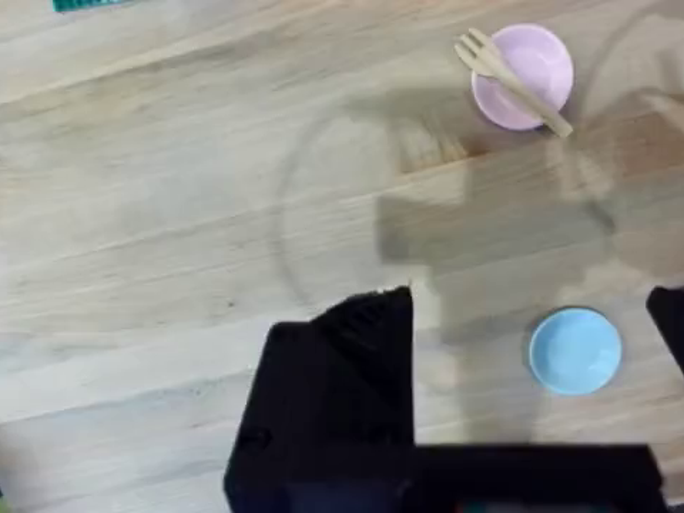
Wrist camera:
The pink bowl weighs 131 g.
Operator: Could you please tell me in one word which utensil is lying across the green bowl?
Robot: Pink.
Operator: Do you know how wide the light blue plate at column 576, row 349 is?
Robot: around 0.081 metres
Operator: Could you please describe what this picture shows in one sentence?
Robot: A wooden tabletop is seen from above with a pink bowl that has a fork resting across it, a light blue round dish, and black gripper parts at the bottom and right edges.
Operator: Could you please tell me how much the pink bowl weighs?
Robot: The pink bowl weighs 131 g.
